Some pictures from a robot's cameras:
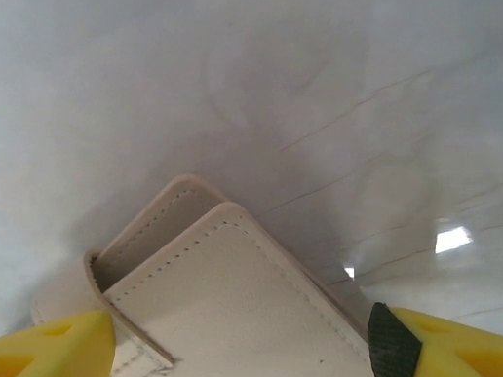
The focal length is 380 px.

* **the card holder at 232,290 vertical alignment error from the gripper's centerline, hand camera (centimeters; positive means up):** 0.8
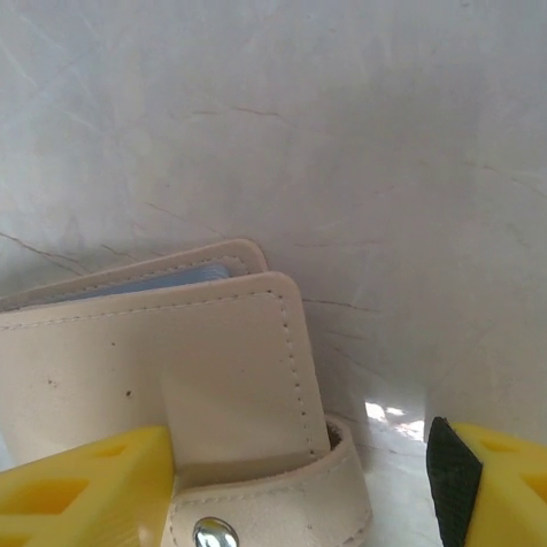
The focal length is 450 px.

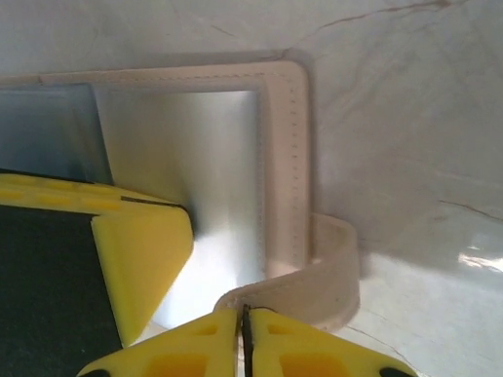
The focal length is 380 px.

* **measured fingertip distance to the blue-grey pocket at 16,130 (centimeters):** 11.7
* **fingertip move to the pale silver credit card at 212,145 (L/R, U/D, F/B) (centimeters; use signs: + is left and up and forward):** (0.9, 3.2, 4.1)
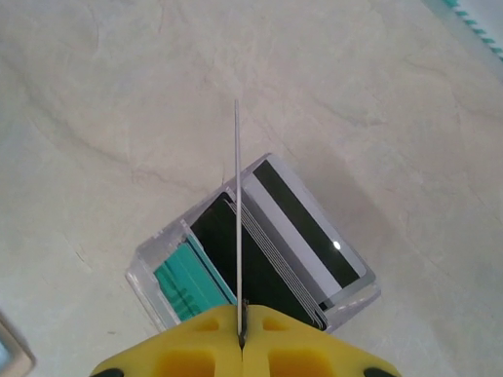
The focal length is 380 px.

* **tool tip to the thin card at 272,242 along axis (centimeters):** 11.4
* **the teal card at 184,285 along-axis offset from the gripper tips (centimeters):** 11.4
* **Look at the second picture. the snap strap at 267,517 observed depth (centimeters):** 8.5
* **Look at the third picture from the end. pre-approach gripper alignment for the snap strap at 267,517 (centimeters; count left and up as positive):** (0.7, -0.6)
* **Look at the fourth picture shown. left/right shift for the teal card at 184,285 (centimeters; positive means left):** 3.3
